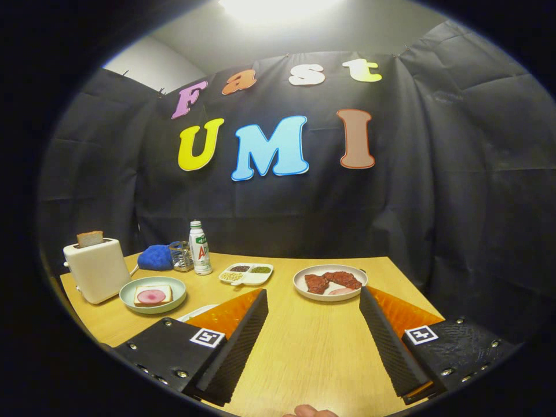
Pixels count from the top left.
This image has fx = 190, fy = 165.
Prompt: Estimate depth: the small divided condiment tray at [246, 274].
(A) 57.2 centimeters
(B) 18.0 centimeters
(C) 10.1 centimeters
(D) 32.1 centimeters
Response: A

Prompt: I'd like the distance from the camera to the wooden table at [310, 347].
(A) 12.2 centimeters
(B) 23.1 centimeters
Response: B

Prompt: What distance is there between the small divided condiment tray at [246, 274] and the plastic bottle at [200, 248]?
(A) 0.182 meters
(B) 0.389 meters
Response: A

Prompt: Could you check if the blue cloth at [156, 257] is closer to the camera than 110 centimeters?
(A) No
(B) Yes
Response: B

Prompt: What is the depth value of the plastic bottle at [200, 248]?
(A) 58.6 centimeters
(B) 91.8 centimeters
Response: A

